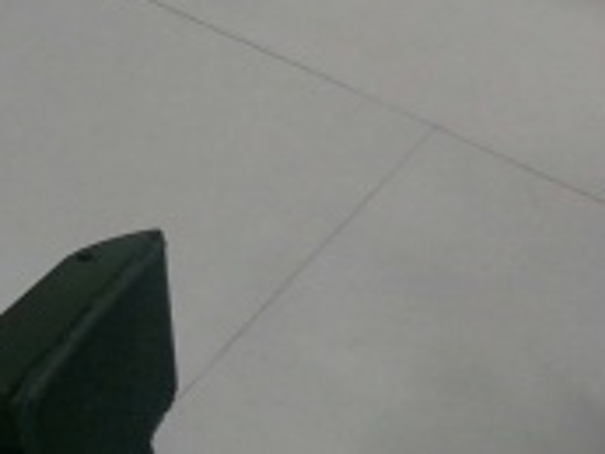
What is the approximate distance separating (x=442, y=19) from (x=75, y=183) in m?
0.099

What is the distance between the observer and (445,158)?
0.542ft

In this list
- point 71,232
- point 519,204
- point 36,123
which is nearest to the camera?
point 519,204

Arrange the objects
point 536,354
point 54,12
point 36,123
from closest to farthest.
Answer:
point 536,354, point 36,123, point 54,12

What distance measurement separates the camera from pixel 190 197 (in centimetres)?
17.4

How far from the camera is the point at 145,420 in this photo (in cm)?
9.2

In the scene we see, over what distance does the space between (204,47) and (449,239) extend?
0.301 ft

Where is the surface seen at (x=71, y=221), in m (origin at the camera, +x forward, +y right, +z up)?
(0.177, -0.051, 0.001)

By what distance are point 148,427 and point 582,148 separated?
111 mm

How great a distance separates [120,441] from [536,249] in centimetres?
9.1

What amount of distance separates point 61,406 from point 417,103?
0.124 m

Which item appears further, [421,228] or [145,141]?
[145,141]

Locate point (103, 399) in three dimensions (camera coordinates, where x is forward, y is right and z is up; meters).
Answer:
(0.081, -0.020, -0.018)

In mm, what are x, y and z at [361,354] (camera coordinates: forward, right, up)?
(141, 11, -24)

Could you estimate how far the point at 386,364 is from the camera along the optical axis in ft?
0.453

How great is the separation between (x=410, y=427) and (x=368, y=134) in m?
0.072

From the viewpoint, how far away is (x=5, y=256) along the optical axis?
6.86 inches

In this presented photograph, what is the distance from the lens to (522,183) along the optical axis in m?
0.157

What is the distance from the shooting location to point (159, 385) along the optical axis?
0.316ft

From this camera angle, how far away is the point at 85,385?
7.7 centimetres

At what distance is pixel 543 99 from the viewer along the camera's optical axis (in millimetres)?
170

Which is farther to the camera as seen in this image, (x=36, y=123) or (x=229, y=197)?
(x=36, y=123)

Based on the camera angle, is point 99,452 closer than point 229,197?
Yes
